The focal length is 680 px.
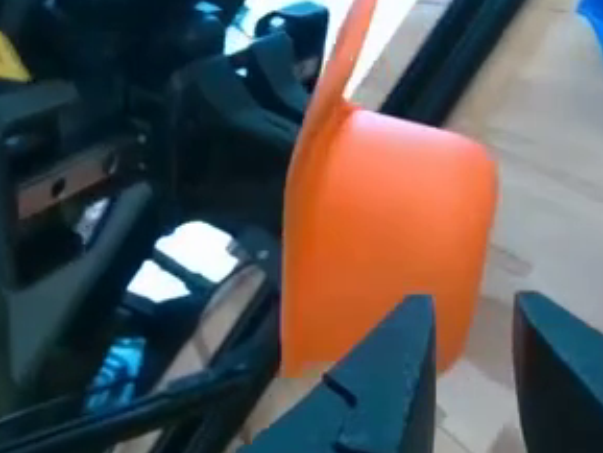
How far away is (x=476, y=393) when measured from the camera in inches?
14.85

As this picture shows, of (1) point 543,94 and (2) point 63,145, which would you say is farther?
(1) point 543,94

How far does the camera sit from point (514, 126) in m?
0.47

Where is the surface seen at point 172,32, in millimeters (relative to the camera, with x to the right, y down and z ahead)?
(-46, -72, 258)

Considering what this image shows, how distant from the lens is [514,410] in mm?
350

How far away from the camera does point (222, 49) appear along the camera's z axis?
0.887 ft

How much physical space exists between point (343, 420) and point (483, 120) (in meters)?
0.47

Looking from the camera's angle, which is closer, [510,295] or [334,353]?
[334,353]

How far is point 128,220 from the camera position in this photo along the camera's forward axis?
0.89 meters

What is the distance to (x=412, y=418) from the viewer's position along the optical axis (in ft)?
0.22

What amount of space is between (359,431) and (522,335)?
41 millimetres

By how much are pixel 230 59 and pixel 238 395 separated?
348mm

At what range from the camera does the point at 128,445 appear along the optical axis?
2.271 feet

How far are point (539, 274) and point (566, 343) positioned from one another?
320mm

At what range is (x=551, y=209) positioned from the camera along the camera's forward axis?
0.40 metres

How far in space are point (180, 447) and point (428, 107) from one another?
13.45 inches

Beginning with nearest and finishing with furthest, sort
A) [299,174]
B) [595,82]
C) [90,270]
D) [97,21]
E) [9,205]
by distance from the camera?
[299,174] < [9,205] < [97,21] < [595,82] < [90,270]

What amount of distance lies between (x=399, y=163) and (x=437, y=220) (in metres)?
0.02

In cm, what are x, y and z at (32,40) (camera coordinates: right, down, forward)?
(-9.5, -6.8, 26.2)

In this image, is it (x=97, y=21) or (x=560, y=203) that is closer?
(x=97, y=21)

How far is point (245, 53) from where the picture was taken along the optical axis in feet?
0.87

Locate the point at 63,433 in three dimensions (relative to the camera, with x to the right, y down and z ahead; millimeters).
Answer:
(-165, 146, 519)

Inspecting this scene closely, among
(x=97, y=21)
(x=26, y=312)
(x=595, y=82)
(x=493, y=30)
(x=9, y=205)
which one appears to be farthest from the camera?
(x=26, y=312)
